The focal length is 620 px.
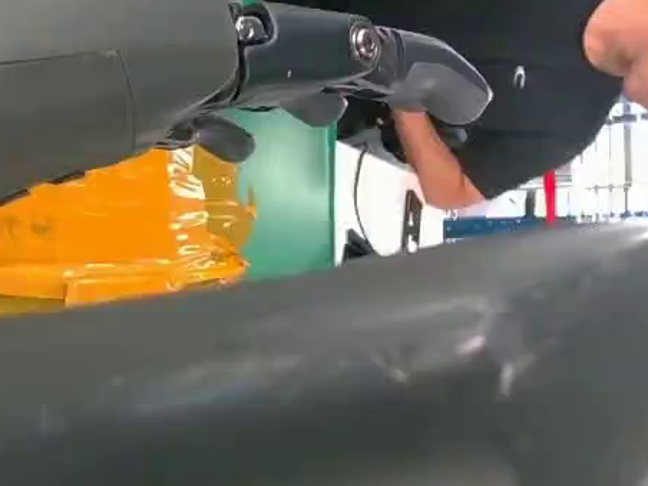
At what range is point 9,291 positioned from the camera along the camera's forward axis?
39.5 cm

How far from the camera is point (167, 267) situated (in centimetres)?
53.1

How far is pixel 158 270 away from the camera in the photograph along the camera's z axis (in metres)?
0.519

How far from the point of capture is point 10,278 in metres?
0.394

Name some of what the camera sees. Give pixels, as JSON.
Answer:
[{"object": "crinkled sheet", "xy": [102, 230]}]
